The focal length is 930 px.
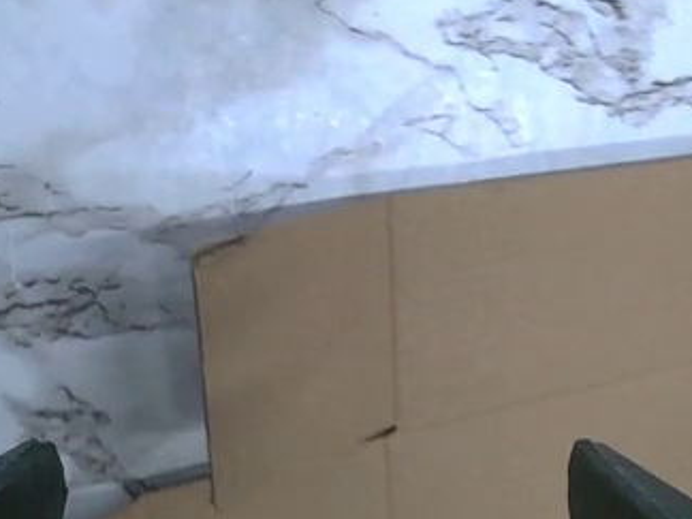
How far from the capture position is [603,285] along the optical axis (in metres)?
0.25

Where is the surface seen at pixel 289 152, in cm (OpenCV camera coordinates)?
(-1.3, -2.4, 21.5)

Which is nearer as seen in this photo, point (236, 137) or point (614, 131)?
point (236, 137)

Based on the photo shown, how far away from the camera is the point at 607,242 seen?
0.24 metres

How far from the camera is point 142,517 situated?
0.21 m

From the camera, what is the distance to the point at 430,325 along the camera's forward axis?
0.747ft

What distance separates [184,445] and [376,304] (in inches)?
2.18

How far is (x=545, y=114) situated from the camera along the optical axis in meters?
0.24

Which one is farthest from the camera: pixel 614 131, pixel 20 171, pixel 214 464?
pixel 614 131

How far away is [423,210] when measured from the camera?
21.8 cm

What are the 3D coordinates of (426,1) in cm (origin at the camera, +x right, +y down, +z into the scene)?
(1.9, -6.1, 22.5)

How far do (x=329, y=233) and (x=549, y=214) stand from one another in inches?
2.35

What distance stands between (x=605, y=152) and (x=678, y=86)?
0.099 feet

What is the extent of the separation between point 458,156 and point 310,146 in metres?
0.04

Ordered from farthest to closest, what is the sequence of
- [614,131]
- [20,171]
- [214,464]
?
[614,131] → [214,464] → [20,171]

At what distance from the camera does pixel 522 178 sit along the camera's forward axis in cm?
24.0

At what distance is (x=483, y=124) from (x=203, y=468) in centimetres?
10.9

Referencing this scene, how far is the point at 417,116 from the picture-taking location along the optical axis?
0.747ft

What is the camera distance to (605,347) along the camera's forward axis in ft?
0.83

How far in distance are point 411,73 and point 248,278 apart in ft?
0.21

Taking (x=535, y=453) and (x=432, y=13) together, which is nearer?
(x=432, y=13)

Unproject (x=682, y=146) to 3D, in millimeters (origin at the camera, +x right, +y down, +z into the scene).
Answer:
(96, -32, 265)
